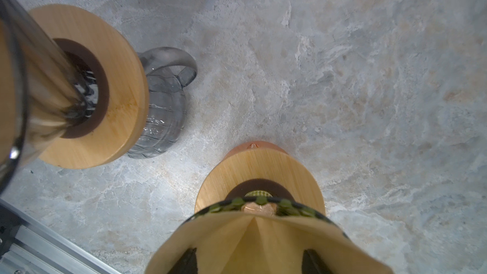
To reach the wooden collar, how far do I go left or right, up or down, forward or back? I need it in mm. 7 mm to the right; 17 mm up; 55 mm forward.
